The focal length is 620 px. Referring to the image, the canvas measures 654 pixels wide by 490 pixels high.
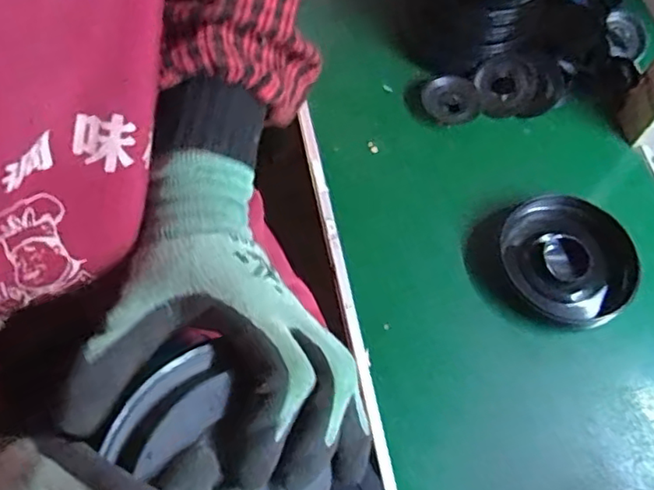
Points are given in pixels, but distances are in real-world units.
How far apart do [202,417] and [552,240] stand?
0.377 metres

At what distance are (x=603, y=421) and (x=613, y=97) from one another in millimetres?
341

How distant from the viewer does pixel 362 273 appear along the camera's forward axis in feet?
1.775

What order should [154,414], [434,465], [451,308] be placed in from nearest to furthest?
1. [154,414]
2. [434,465]
3. [451,308]

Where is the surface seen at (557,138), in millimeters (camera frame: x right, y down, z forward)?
(233, -107, 622)

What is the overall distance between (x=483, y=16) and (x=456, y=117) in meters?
0.097

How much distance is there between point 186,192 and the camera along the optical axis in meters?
0.318

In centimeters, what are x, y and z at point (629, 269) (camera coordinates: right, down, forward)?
(25.6, 2.1, 52.1)

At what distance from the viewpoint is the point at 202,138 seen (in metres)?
0.324

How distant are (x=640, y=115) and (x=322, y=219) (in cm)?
32.8

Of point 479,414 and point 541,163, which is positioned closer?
point 479,414

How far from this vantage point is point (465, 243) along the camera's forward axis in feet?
1.847

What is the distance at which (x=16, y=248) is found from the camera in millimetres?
285

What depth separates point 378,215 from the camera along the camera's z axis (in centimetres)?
57.0

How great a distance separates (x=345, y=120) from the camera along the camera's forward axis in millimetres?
619

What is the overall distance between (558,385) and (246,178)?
0.323 m

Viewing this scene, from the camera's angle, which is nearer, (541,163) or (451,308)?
(451,308)

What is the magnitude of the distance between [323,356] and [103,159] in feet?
0.436

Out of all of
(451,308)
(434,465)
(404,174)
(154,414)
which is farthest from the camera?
(404,174)

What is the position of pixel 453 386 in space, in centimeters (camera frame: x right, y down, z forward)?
(10.4, 11.7, 50.5)

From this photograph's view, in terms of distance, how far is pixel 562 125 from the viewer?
625 mm

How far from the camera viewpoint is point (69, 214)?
0.285 metres

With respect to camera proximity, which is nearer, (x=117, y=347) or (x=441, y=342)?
(x=117, y=347)
